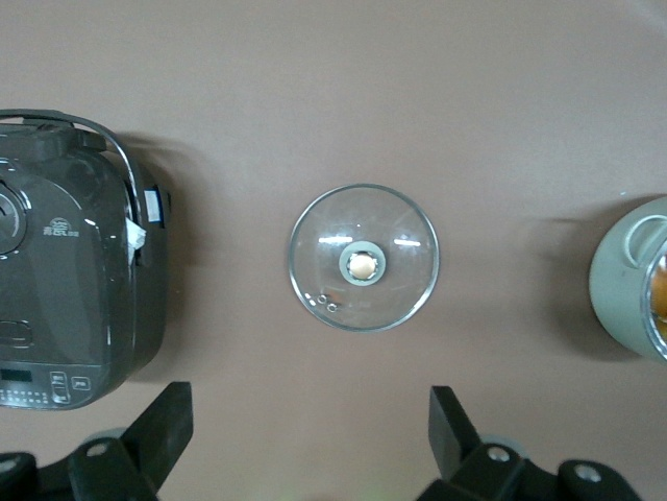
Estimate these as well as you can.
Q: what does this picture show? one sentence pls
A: A wrist-camera view of a beige surface with a dark rice cooker, a clear round lid and a pale green container, plus black gripper fingers at the bottom.
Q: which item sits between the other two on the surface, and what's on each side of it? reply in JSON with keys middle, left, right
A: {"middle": "round clear lid", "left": "dark rice cooker", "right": "pale green container"}
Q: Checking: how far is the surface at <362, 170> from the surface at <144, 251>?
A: 0.336 meters or so.
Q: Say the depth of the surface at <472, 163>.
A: Somewhere near 0.624 meters.
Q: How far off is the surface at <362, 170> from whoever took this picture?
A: 0.634 meters from the camera.
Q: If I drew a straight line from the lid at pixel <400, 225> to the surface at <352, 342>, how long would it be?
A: Looks like 0.209 meters.
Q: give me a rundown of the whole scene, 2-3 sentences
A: A dark rice cooker with a carry handle and control panel is partly in view on the left, and a round clear lid lies alone in the middle of a plain beige surface. A pale green container with something orange-brown visible in it is cut off at the right edge. Two black gripper fingers come in from the bottom.
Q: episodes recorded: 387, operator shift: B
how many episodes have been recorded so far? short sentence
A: 387 episodes have been recorded so far.
